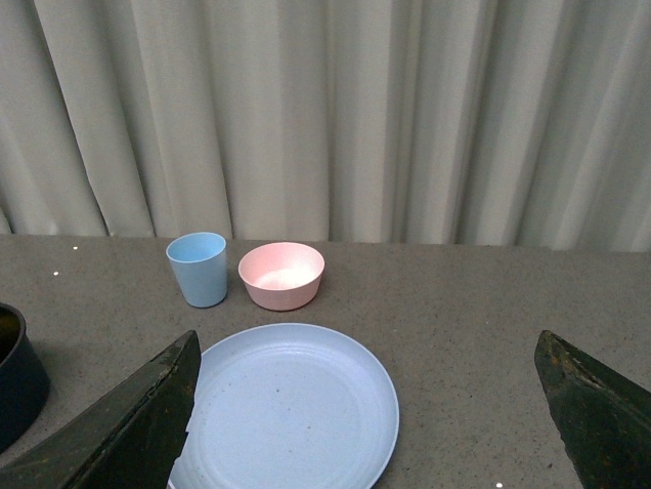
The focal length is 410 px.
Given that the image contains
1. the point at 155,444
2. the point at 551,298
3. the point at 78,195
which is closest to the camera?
the point at 155,444

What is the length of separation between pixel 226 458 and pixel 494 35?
2.049 ft

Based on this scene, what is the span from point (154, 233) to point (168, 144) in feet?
0.64

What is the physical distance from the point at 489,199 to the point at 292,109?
13.83 inches

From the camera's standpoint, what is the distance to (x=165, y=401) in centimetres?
8.0

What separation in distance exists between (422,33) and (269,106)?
23.9 centimetres

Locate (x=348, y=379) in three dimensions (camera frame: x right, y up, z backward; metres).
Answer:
(0.024, -0.143, -0.430)

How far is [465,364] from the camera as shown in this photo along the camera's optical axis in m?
0.46

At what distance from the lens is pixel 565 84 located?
598 millimetres

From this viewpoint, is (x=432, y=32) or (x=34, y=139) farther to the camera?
(x=34, y=139)

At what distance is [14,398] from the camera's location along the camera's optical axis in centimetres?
37.5

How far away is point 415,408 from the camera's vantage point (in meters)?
0.41

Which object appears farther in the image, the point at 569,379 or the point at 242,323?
the point at 242,323

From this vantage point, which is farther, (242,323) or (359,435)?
(242,323)

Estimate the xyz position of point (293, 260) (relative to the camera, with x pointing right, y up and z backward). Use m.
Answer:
(-0.048, -0.025, -0.613)

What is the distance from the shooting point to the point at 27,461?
2.41 inches

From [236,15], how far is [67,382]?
497mm

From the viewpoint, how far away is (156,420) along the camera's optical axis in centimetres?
7.7

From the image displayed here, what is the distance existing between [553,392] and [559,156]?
2.180ft

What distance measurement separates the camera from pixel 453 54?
22.39 inches

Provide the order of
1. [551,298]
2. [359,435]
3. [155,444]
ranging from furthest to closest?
1. [551,298]
2. [359,435]
3. [155,444]

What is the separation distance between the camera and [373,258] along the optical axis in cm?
66.2

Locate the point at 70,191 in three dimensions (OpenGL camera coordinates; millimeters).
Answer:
(-431, 90, -683)
